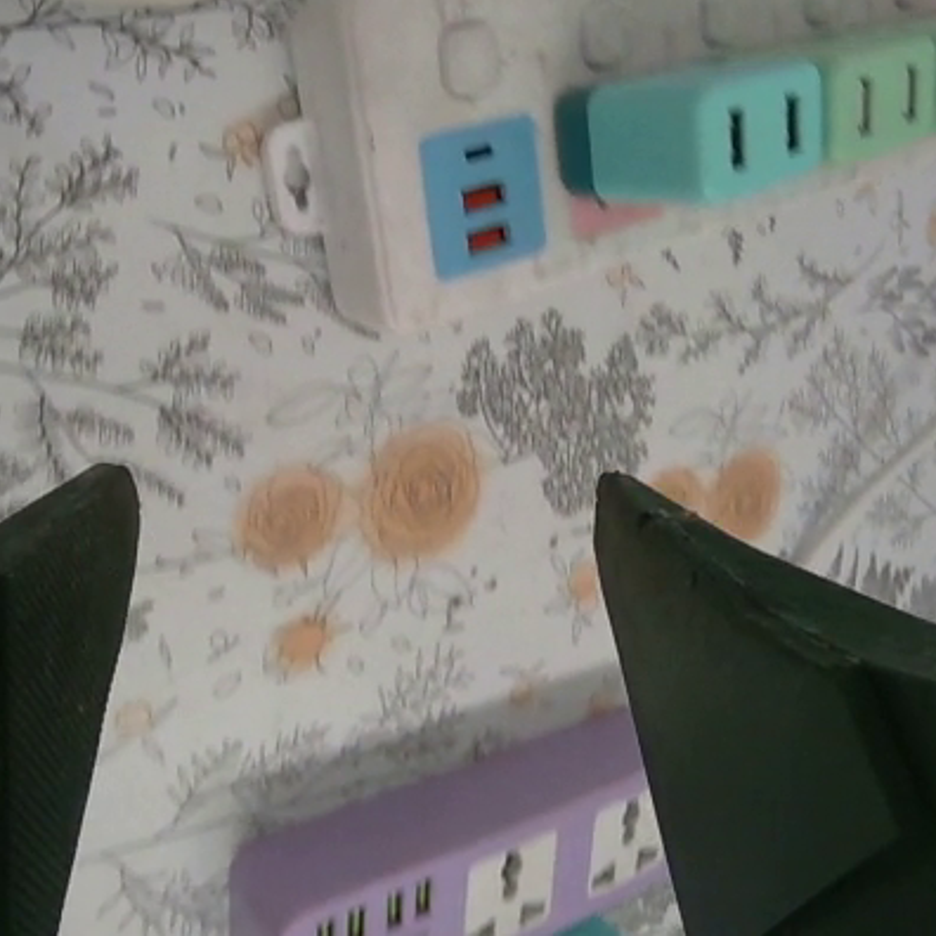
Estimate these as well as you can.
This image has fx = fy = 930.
The width of the teal plug at 707,133 is 0.029m.
Comparing the purple socket strip at 523,842 with the teal plug at 707,133, the nearer to the camera is the teal plug.
The longest side of the teal plug at 707,133 is approximately 0.057m.
